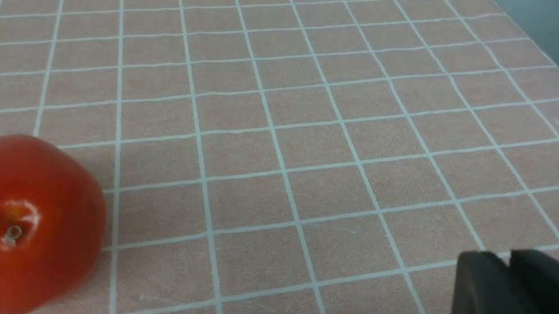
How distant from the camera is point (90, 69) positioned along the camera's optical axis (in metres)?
0.365

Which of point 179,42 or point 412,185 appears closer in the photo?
point 412,185

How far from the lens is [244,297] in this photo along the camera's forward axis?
244 millimetres

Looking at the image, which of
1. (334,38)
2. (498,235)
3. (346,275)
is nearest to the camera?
(346,275)

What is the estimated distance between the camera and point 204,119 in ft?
1.089

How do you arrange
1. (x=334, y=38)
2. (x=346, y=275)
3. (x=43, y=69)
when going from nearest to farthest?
(x=346, y=275) → (x=43, y=69) → (x=334, y=38)

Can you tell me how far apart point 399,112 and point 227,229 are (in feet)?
0.495

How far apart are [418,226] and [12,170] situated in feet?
0.655

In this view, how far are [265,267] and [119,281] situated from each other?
70 millimetres

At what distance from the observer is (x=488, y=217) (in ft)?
0.948

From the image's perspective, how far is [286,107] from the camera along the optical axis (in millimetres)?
344

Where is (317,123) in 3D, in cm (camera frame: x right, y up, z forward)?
(2.5, 2.2, 33.4)

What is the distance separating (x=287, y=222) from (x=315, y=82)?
5.02 inches

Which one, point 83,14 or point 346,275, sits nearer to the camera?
point 346,275

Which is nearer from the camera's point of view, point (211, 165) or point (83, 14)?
point (211, 165)

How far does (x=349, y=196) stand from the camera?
0.292 m

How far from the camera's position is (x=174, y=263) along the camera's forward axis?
25.4 cm

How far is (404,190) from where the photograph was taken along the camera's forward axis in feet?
0.979

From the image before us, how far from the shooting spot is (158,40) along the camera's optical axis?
0.394 m

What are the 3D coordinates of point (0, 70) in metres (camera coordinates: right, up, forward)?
(-0.190, 0.059, 0.358)

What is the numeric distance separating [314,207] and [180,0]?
0.242 m

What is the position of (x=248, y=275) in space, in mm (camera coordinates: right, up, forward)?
(-15, -59, 252)

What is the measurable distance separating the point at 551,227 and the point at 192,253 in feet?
0.666
